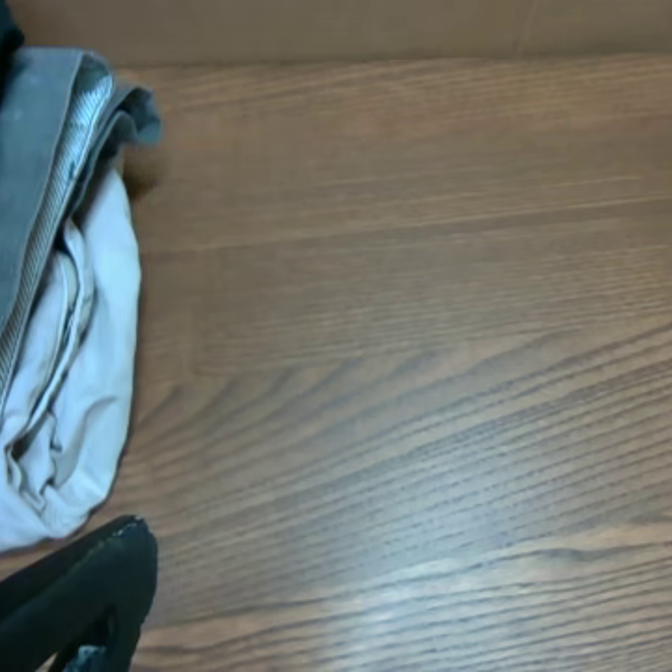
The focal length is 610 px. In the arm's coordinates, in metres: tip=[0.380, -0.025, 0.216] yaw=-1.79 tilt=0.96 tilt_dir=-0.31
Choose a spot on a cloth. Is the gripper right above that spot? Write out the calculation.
Cloth: at (25, 482)
Spot straight below the gripper: (355, 627)
Error right in the picture ~ -0.157 m
Error up in the picture ~ 0.054 m
Picture right, in the arm's axes = (cos(yaw), sin(yaw)) = (cos(-1.79), sin(-1.79)) = (-0.217, -0.976)
Picture up, in the arm's axes = (-sin(yaw), cos(yaw)) = (0.976, -0.217)
Move = error right * picture right + error up * picture up = -0.157 * (-0.217, -0.976) + 0.054 * (0.976, -0.217) = (0.087, 0.142) m
New position = tip + move = (0.380, -0.025) + (0.087, 0.142) = (0.467, 0.117) m
Length of the move = sqrt(0.087**2 + 0.142**2) = 0.167 m
Lined up (within 0.02 m)? 0.167 >= 0.02, so no
